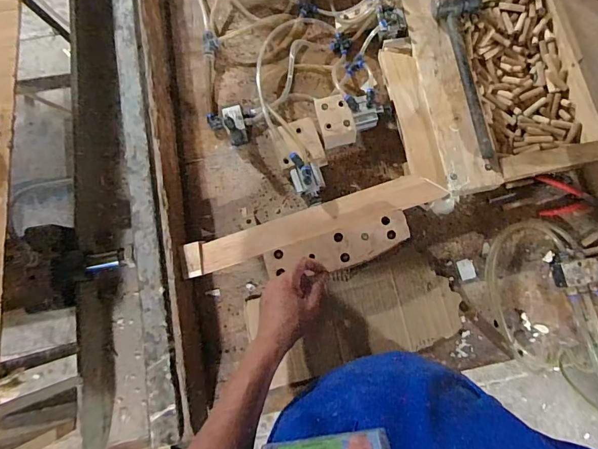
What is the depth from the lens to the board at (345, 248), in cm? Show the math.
Opposite edges: (268, 276), (407, 224)
Real size across the view ≈ 25.4 cm
Apparent size = √((407 - 268)² + (276 - 224)²) = 148 px
Focal length ≈ 400 px
Depth = focal length · real size / apparent size = 400 · 25.4 / 148 = 68.6 cm
